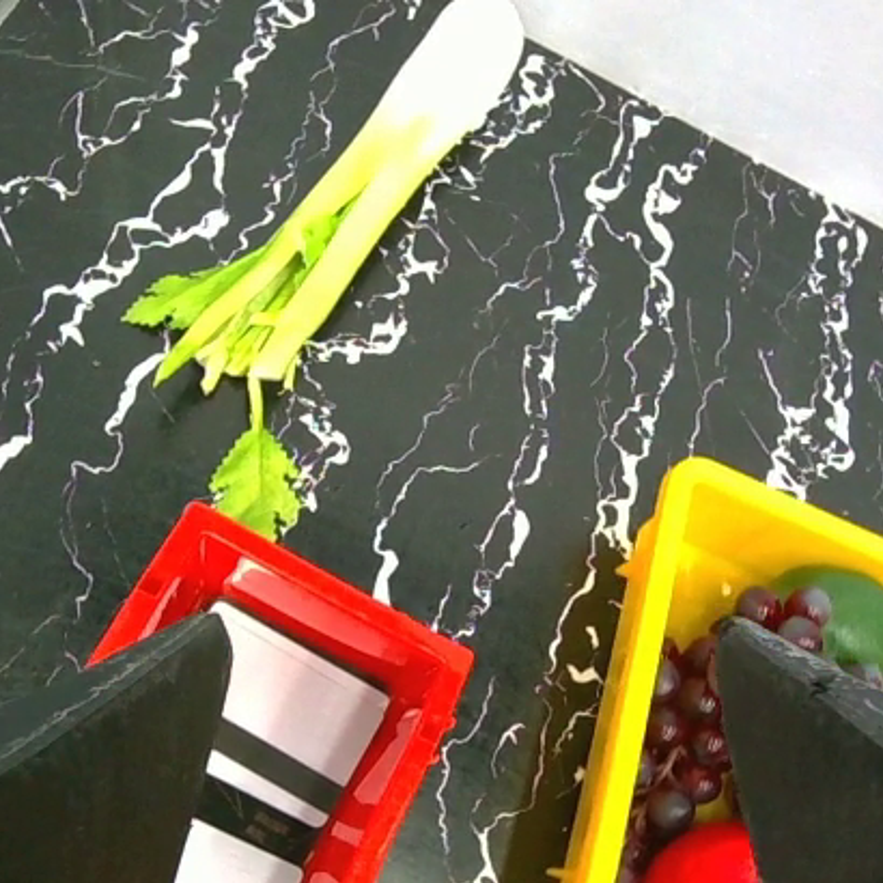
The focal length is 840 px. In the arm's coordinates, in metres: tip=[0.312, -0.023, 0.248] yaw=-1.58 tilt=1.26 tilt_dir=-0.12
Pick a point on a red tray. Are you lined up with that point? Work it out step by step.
Red tray: at (207, 561)
Where the gripper would land, going straight down: (303, 759)
Error right in the picture ≈ -0.048 m
Error up in the picture ≈ 0.069 m
Picture right, in the arm's axes = (cos(yaw), sin(yaw)) = (cos(-1.58), sin(-1.58)) = (-0.009, -1.000)
Picture up, in the arm's axes = (-sin(yaw), cos(yaw)) = (1.000, -0.009)
Move = error right × picture right + error up × picture up = -0.048 × (-0.009, -1.000) + 0.069 × (1.000, -0.009) = (0.069, 0.047) m
New position = tip + move = (0.312, -0.023) + (0.069, 0.047) = (0.381, 0.024) m
Length of the move = √(0.069² + 0.047²) = 0.083 m
Lined up (within 0.02 m)? 0.083 ≥ 0.02, so no
